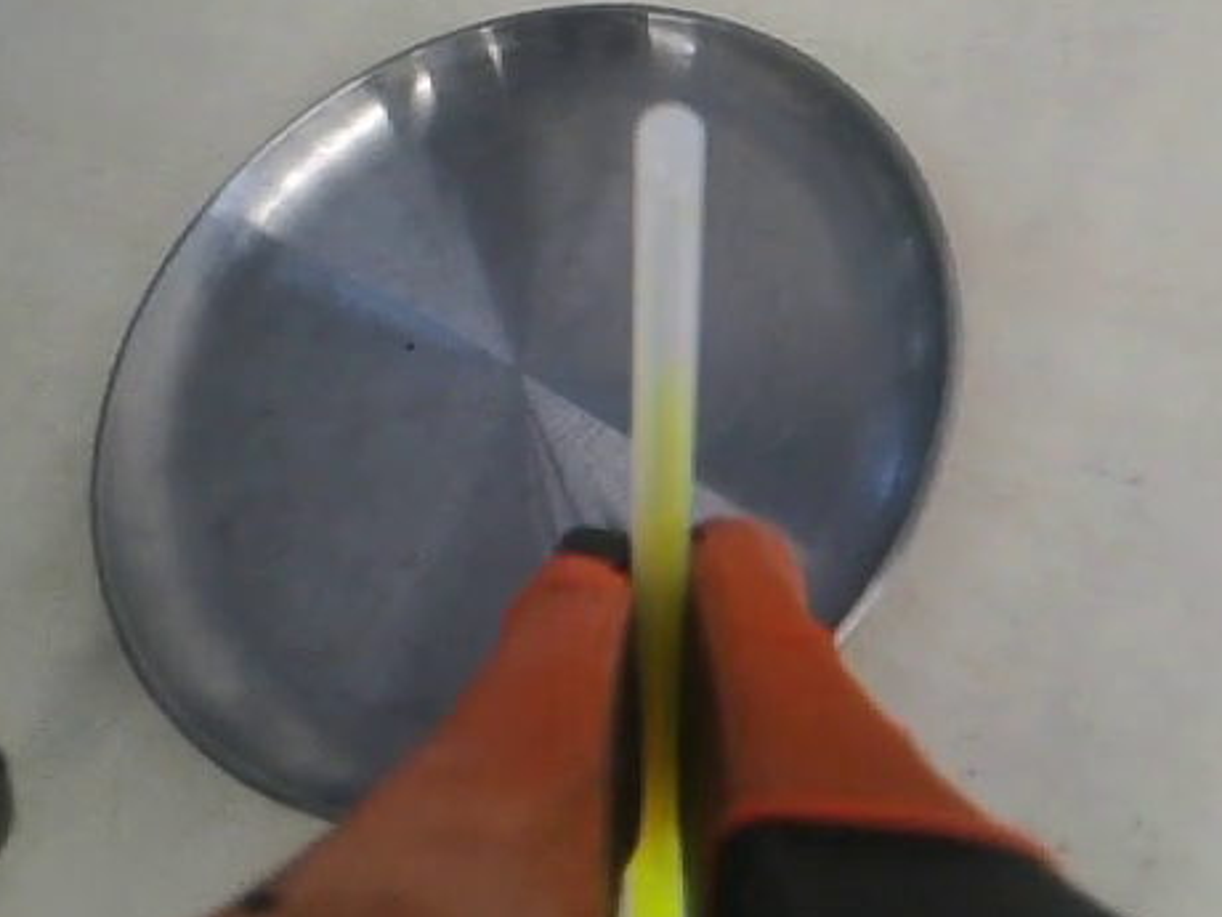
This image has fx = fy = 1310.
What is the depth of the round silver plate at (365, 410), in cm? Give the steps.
Physical span ~ 25.6 cm
Opposite edges: (96, 536), (936, 218)
Span in the image = sqrt((936 - 96)**2 + (536 - 218)**2) = 898 px
Depth = focal length * physical span / span in the image = 1310 * 25.6 / 898 = 37.3 cm
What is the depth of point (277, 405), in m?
0.404
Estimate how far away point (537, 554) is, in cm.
35.7
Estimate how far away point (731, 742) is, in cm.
8.0
